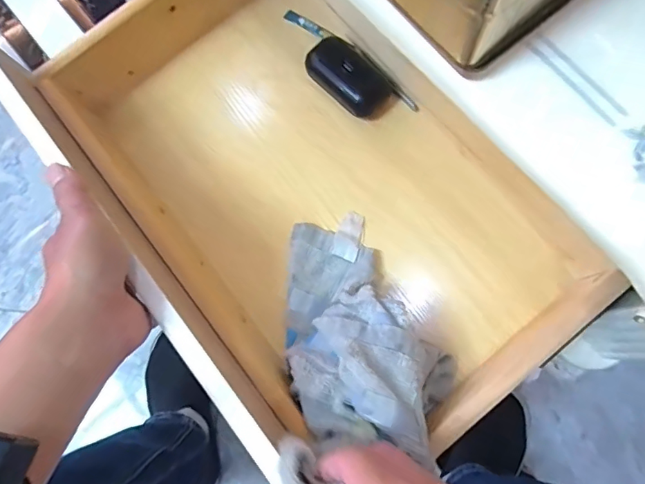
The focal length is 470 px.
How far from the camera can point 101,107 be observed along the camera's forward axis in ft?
1.624

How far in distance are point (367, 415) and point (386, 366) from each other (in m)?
0.040

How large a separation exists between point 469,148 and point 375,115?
10.0 centimetres

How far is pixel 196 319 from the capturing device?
380 millimetres

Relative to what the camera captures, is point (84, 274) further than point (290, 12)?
No

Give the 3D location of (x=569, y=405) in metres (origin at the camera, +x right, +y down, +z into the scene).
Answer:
(0.373, 0.246, 0.699)

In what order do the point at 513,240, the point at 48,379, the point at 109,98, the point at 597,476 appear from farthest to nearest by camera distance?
1. the point at 597,476
2. the point at 109,98
3. the point at 513,240
4. the point at 48,379

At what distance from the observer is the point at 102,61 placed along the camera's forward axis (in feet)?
1.505

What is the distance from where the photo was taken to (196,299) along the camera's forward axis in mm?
395

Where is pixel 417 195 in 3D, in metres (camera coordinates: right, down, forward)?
(0.093, -0.046, 0.459)

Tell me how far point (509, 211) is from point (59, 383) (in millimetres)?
373

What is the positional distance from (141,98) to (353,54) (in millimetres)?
229

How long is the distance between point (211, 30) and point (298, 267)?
27.5 cm

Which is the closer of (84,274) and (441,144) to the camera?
(84,274)

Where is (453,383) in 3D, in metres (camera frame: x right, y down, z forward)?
(0.116, 0.125, 0.414)

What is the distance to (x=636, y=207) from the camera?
0.910 ft

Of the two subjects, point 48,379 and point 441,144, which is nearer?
point 48,379

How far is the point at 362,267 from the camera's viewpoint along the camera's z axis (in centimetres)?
43.3

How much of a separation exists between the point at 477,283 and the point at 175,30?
388 mm

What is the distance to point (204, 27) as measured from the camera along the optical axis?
0.502 meters

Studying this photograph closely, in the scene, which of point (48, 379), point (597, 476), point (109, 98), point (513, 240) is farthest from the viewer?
point (597, 476)

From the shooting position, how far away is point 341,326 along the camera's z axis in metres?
0.376

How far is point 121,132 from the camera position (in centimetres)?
51.1
